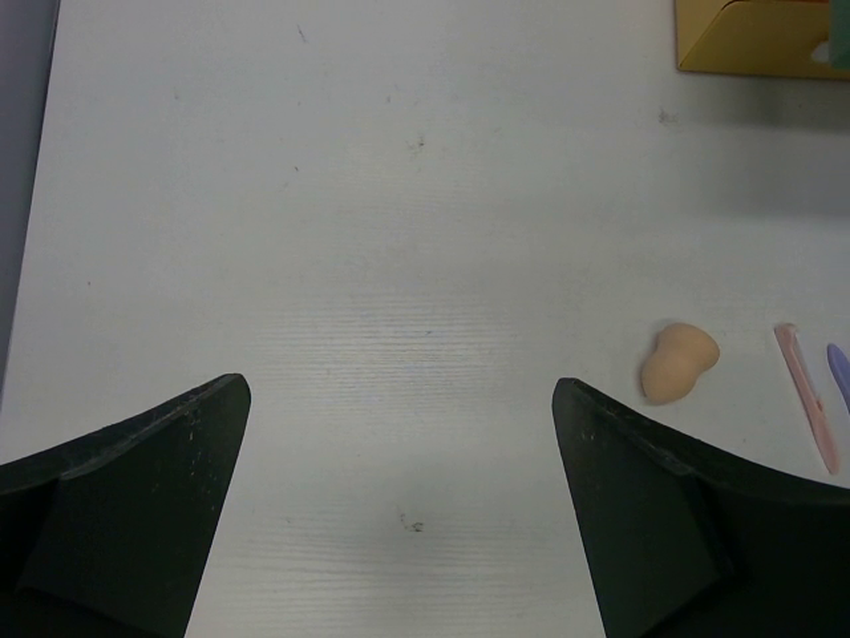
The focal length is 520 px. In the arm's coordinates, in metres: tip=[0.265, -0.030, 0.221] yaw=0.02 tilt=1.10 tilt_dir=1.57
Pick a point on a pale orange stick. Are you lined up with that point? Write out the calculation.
Pale orange stick: pixel (816, 418)
Going straight down, the gripper lands at: (400, 419)
Offset right in the picture ~ 0.288 m
Offset up in the picture ~ 0.002 m
Picture right, in the arm's axes = (cos(yaw), sin(yaw)) = (cos(0.02), sin(0.02)) = (1.000, 0.020)
Picture up, in the arm's axes = (-sin(yaw), cos(yaw)) = (-0.020, 1.000)
Move = offset right * picture right + offset up * picture up = 0.288 * (1.000, 0.020) + 0.002 * (-0.020, 1.000) = (0.288, 0.008) m
New position = tip + move = (0.265, -0.030) + (0.288, 0.008) = (0.553, -0.022) m
Distance to move = sqrt(0.288**2 + 0.008**2) = 0.288 m
Lined up (within 0.02 m)? 0.288 >= 0.02, so no
